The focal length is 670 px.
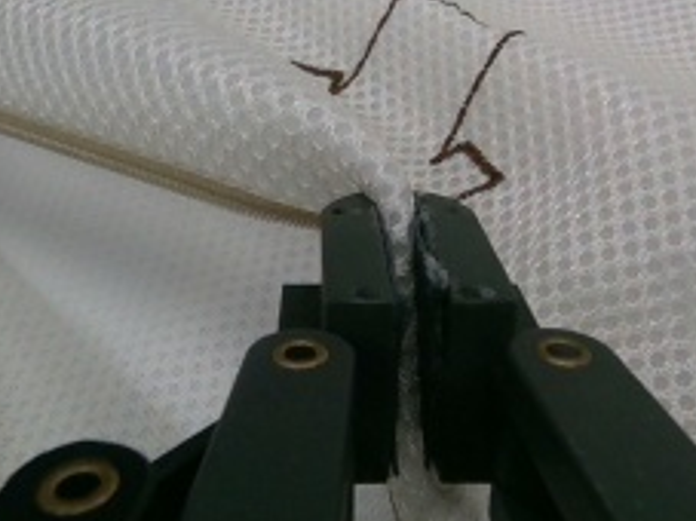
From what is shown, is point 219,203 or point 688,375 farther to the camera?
point 219,203

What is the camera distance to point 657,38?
0.178 m

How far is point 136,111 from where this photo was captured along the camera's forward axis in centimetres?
12.8

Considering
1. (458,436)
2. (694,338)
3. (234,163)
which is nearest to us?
(458,436)

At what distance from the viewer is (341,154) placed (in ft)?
0.363

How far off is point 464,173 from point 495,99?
0.063ft

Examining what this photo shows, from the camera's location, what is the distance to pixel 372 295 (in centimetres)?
7.9

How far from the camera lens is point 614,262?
117 mm

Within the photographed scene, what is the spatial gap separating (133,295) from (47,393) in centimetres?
2.5

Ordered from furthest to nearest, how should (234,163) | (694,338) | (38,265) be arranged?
(38,265)
(234,163)
(694,338)

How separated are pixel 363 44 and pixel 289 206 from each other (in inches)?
2.76

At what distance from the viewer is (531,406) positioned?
0.067m

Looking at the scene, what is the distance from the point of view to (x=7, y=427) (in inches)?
4.91

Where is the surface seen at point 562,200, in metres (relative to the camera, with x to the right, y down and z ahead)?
(0.043, -0.012, 0.131)

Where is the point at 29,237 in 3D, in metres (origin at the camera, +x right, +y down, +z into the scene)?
(-0.077, -0.006, 0.161)

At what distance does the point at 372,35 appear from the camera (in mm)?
174

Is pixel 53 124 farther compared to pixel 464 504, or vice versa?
pixel 53 124

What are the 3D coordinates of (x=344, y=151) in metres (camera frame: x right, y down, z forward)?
(0.000, -0.018, 0.110)

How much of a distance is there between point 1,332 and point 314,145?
0.269 feet

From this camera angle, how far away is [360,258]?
3.41 inches

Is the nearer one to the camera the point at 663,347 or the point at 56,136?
the point at 663,347

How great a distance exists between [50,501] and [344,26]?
15.0cm

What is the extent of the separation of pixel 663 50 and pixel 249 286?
129 millimetres
